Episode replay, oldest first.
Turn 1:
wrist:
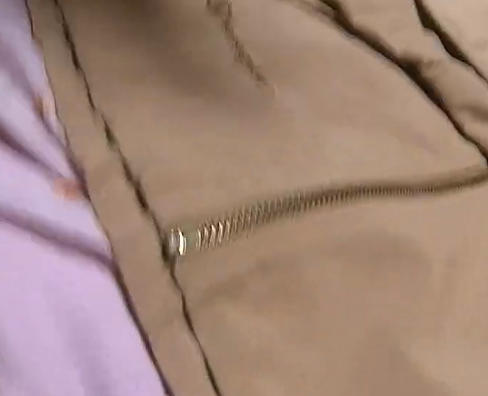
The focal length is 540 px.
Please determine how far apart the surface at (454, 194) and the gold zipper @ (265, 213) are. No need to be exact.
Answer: Roughly 4 inches
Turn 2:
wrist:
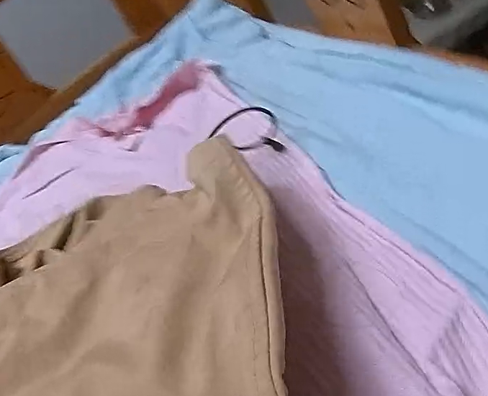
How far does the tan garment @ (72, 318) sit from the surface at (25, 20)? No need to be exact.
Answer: Roughly 81 inches
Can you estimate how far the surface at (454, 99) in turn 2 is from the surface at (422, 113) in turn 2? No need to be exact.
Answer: Roughly 1 inch
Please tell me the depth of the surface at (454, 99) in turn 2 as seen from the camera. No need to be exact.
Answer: Roughly 14 inches
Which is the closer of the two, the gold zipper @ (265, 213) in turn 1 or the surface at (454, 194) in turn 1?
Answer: The gold zipper @ (265, 213) in turn 1
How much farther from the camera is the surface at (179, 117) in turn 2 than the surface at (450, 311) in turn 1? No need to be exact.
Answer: 12 inches
